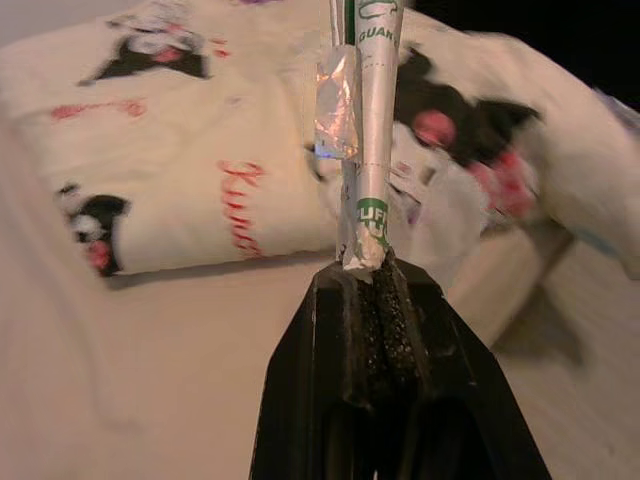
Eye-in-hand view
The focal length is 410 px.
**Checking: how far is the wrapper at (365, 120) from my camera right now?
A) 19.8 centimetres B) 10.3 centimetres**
B

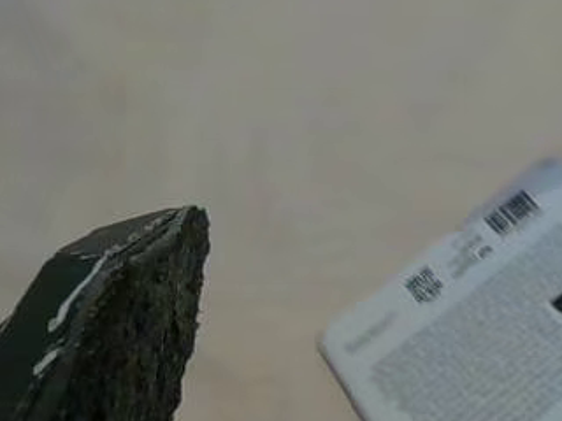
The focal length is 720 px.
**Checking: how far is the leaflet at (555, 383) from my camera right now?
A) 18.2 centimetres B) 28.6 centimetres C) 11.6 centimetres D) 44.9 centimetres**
B

